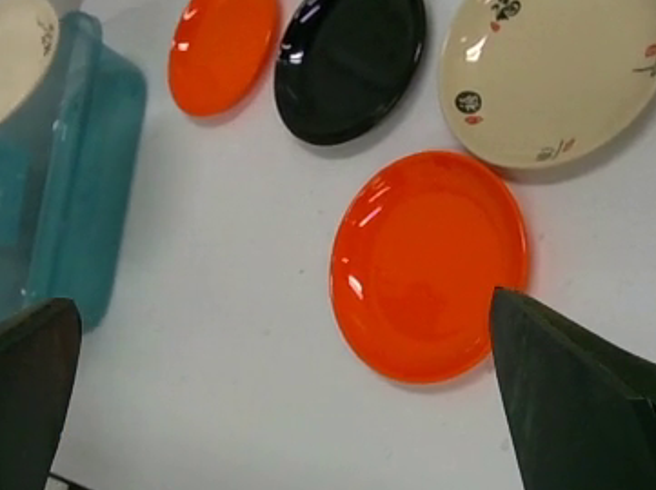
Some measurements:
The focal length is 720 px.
Q1. To reach the cream plate located at (556, 48) from the image centre, should the gripper move towards or away from the image's right edge?
A1. Towards

Q2. To centre the orange plate located at (427, 242) in a zoomed-in view, which direction should the view window pan, left or right?
A2. Right

